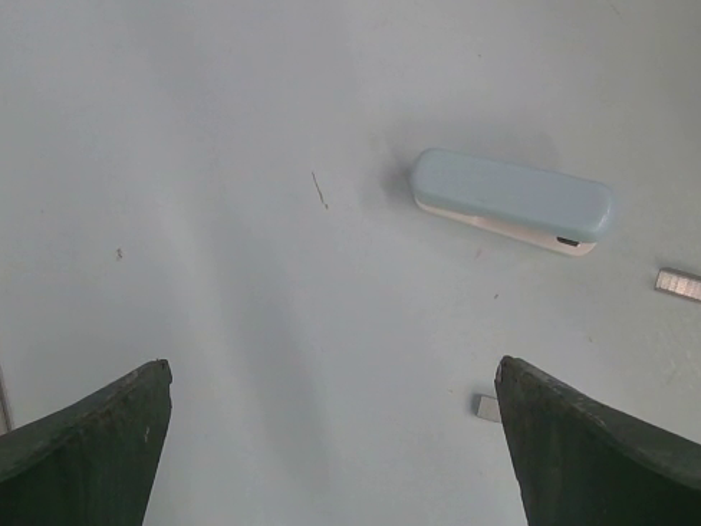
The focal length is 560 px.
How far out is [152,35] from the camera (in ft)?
1.28

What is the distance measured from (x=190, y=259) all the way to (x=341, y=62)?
0.16m

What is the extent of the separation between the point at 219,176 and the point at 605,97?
0.793 ft

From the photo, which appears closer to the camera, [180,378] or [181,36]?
[180,378]

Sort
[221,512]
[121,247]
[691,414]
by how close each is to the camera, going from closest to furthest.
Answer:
[691,414] → [221,512] → [121,247]

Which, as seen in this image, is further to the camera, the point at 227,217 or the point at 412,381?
the point at 227,217

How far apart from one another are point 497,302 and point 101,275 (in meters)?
0.26

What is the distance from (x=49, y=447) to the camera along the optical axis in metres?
0.09

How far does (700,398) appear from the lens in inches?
12.09

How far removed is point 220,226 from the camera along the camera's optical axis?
36.3cm

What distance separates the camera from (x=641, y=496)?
0.08 metres

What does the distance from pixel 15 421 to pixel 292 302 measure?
20.7 centimetres

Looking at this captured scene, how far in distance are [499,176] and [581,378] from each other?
0.12 m

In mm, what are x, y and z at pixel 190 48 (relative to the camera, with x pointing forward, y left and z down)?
(385, 109, -146)

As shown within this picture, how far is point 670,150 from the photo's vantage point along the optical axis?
326 mm

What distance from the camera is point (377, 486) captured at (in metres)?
0.33

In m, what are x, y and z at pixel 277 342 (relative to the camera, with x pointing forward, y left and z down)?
(0.346, 0.045, 0.050)

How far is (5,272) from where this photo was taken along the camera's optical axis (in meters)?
0.38

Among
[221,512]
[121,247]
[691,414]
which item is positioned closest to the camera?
[691,414]

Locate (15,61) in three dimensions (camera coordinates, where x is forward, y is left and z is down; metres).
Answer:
(0.403, 0.242, -0.145)

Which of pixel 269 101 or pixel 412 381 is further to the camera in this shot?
pixel 269 101

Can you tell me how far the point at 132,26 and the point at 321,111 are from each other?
0.15 meters

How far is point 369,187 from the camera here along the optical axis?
1.155 feet
